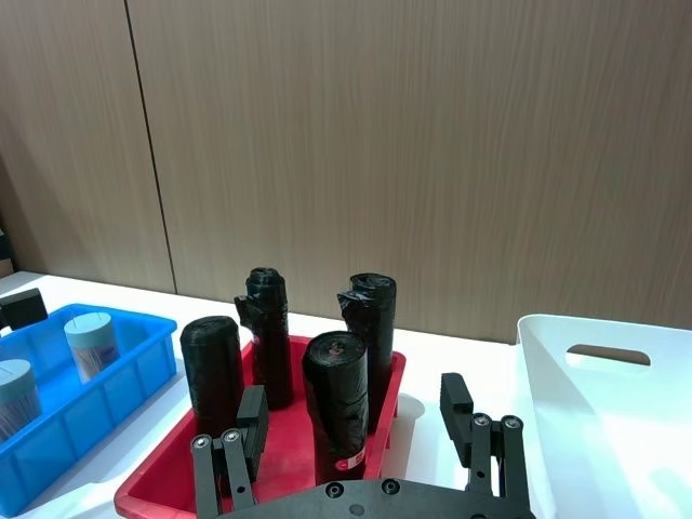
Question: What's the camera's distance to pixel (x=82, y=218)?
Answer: Depth: 76.3 centimetres.

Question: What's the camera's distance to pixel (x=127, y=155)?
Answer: Depth: 68.7 centimetres.

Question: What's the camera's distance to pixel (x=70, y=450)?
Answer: Depth: 40.1 centimetres.

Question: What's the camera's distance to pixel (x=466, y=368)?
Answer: Depth: 55.5 centimetres.

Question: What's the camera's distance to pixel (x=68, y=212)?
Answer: Depth: 76.8 centimetres.

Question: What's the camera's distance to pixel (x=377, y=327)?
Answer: Depth: 40.4 centimetres.

